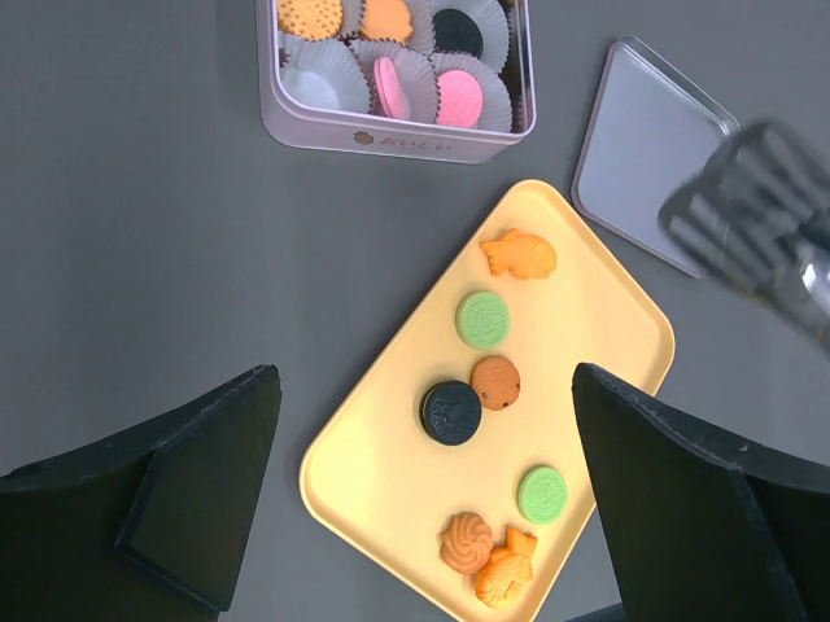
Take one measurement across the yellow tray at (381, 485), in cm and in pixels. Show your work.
Real size ≈ 30.8 cm
Edge pixels: (392, 572), (620, 267)
Size in the image = sqrt((620 - 392)^2 + (572 - 267)^2) = 381 px
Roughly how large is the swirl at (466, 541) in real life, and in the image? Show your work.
Real size ≈ 4.1 cm
Edge pixels: (466, 513), (466, 574)
Size in the image = 574 - 513 = 61 px
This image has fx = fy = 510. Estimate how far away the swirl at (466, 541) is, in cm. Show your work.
Distance from the camera = focal length * real size / size in the image = 510 * 4.1 / 61 = 34.3 cm
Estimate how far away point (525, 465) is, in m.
0.40
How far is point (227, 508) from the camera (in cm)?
11.2
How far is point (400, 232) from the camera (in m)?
0.37
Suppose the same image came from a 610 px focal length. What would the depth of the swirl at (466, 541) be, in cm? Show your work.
Distance from the camera = focal length * real size / size in the image = 610 * 4.1 / 61 = 41.0 cm
